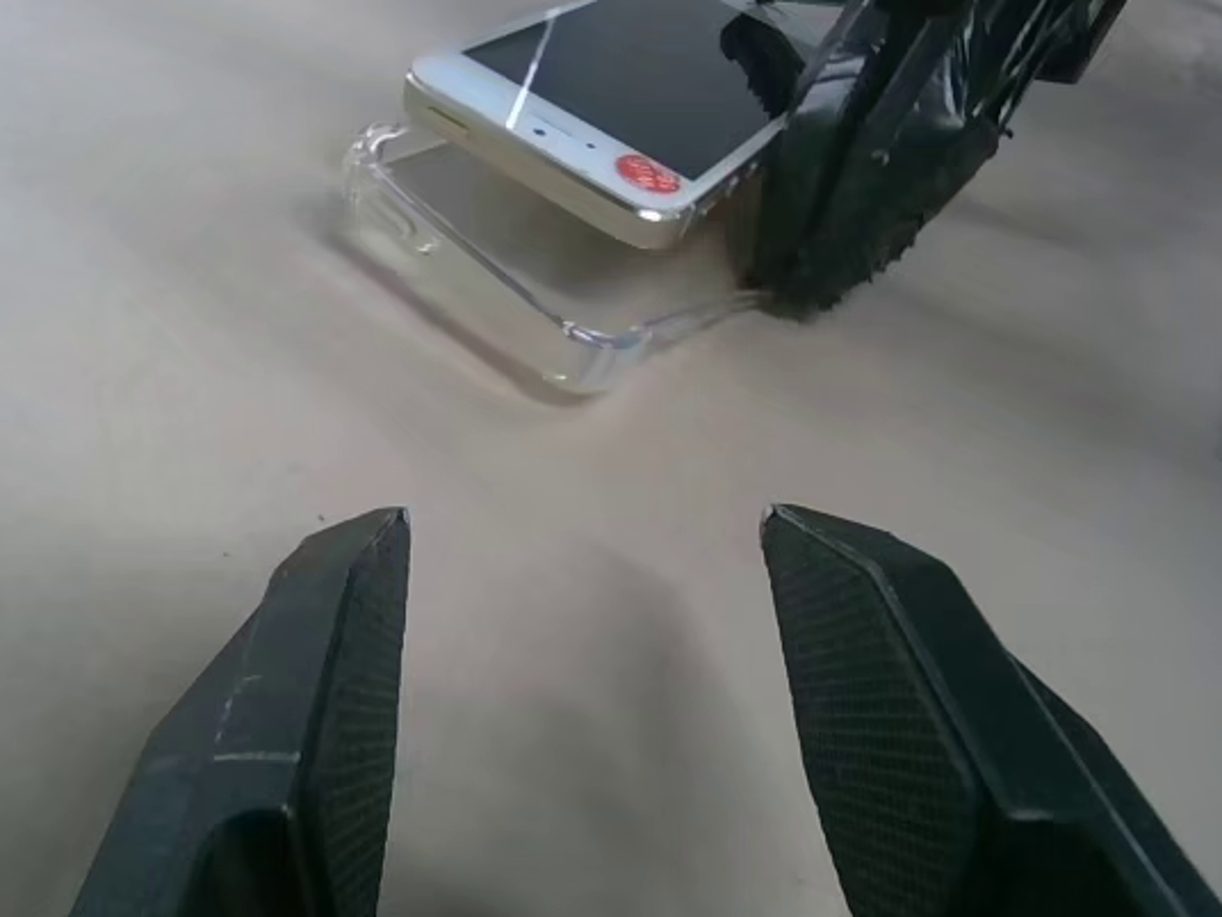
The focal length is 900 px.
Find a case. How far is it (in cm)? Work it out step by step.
Location: (422, 208)
Edge pixels: (346, 215), (711, 324)
Size in the image = √((711 − 346)² + (324 − 215)²) = 381 px
Real size ≈ 7.2 cm
Distance = focal length × real size / size in the image = 900 × 7.2 / 381 = 17.0 cm
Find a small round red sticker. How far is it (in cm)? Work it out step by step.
Location: (646, 174)
Edge pixels: (618, 160), (679, 190)
Size in the image = √((679 − 618)² + (190 − 160)²) = 68 px
Real size ≈ 1.2 cm
Distance = focal length × real size / size in the image = 900 × 1.2 / 68 = 15.9 cm
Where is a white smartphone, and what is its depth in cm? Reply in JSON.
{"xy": [609, 101], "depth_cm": 16.2}
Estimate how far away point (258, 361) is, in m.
0.145
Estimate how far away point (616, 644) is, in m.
0.120
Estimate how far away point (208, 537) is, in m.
0.122
